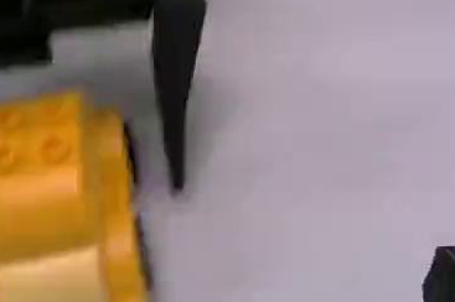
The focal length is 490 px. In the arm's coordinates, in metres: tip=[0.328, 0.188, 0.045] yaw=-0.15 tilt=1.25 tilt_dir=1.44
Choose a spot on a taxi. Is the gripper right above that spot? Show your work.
Taxi: pixel (50, 223)
Going straight down, the gripper lands: below the image
Gap right in the image ~ -0.048 m
Gap up in the image ~ 0.037 m
Image right, in the arm's axes = (cos(yaw), sin(yaw)) = (cos(-0.15), sin(-0.15)) = (0.989, -0.149)
Image up, in the arm's axes = (-sin(yaw), cos(yaw)) = (0.149, 0.989)
Move = gap right * image right + gap up * image up = -0.048 * (0.989, -0.149) + 0.037 * (0.149, 0.989) = (-0.042, 0.044) m
Goal = tip + move = (0.328, 0.188) + (-0.042, 0.044) = (0.286, 0.232) m
Length of the move = sqrt((-0.042)**2 + 0.044**2) = 0.061 m
Lined up (within 0.02 m)? 0.061 >= 0.02, so no
